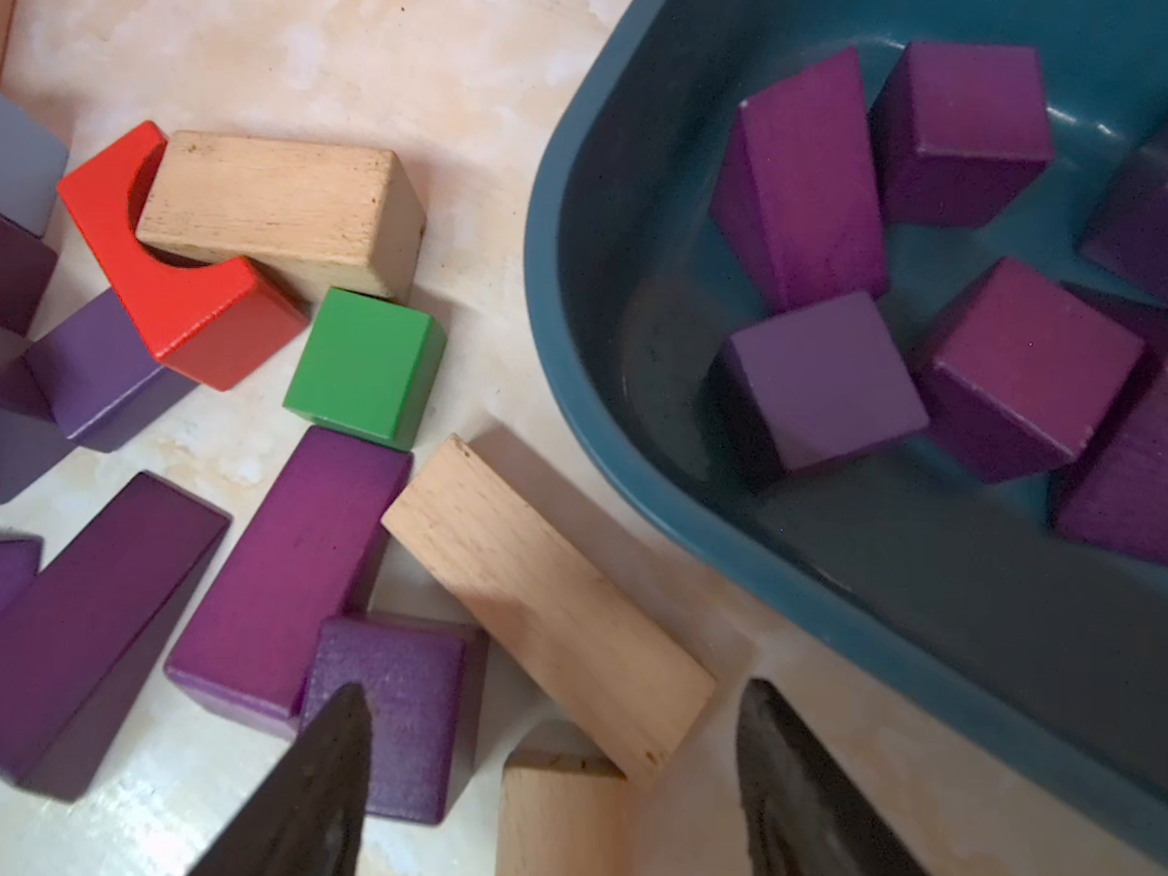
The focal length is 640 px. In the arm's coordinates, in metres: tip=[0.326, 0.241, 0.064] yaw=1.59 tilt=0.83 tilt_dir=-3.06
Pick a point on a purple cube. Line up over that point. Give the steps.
Purple cube: at (410, 694)
Spot straight below the gripper: (562, 693)
Offset right in the image ≈ -0.027 m
Offset up in the image ≈ 0.001 m
Image right, in the arm's axes = (cos(yaw), sin(yaw)) = (cos(1.59), sin(1.59)) = (-0.019, 1.000)
Image up, in the arm's axes = (-sin(yaw), cos(yaw)) = (-1.000, -0.019)
Move = offset right × image right + offset up × image up = -0.027 × (-0.019, 1.000) + 0.001 × (-1.000, -0.019) = (0.000, -0.027) m
Goal = tip + move = (0.326, 0.241) + (0.000, -0.027) = (0.326, 0.214) m
Distance to move = √(0.000² + (-0.027)²) = 0.027 m
Already lined up (within 0.02 m)? 0.027 ≥ 0.02, so no
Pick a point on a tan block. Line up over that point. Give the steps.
Tan block: at (562, 852)
Spot straight below the gripper: (562, 693)
Offset right in the image ≈ 0.001 m
Offset up in the image ≈ -0.026 m
Image right, in the arm's axes = (cos(yaw), sin(yaw)) = (cos(1.59), sin(1.59)) = (-0.019, 1.000)
Image up, in the arm's axes = (-sin(yaw), cos(yaw)) = (-1.000, -0.019)
Move = offset right × image right + offset up × image up = 0.001 × (-0.019, 1.000) + (-0.026) × (-1.000, -0.019) = (0.026, 0.001) m
Goal = tip + move = (0.326, 0.241) + (0.026, 0.001) = (0.352, 0.242) m
Distance to move = √(0.026² + 0.001²) = 0.026 m
Already lined up (within 0.02 m)? 0.026 ≥ 0.02, so no
